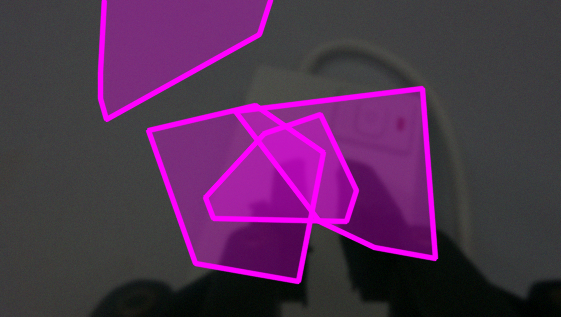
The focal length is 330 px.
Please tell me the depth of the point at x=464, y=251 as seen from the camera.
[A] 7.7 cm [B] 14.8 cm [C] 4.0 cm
[B] 14.8 cm
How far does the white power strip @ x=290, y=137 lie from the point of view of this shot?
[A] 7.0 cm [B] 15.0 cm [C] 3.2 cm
[B] 15.0 cm
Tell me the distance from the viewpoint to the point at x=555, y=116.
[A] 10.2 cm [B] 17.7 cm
[B] 17.7 cm
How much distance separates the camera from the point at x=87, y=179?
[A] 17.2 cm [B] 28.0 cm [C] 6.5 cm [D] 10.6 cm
[A] 17.2 cm
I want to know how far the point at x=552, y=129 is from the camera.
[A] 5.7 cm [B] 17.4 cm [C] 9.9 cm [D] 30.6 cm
[B] 17.4 cm
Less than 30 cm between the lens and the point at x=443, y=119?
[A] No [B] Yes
[B] Yes
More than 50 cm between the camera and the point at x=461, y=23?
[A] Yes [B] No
[B] No
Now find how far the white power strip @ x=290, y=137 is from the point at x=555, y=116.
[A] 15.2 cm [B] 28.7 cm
[A] 15.2 cm
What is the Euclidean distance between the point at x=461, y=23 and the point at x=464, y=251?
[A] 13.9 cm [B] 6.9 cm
[A] 13.9 cm
